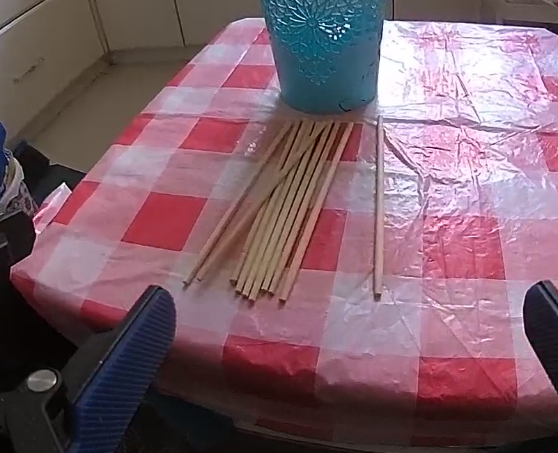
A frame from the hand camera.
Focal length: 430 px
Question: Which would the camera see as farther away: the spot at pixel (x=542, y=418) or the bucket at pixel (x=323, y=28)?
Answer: The bucket at pixel (x=323, y=28).

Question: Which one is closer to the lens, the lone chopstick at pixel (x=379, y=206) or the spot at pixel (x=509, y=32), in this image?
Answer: The lone chopstick at pixel (x=379, y=206).

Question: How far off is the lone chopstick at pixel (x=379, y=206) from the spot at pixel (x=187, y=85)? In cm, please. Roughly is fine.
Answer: 29 centimeters.

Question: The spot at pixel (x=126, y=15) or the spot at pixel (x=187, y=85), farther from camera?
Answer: The spot at pixel (x=126, y=15).

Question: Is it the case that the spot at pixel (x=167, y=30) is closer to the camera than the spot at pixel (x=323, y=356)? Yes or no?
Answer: No.

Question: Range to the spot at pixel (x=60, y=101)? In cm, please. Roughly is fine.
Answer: 137 centimeters.

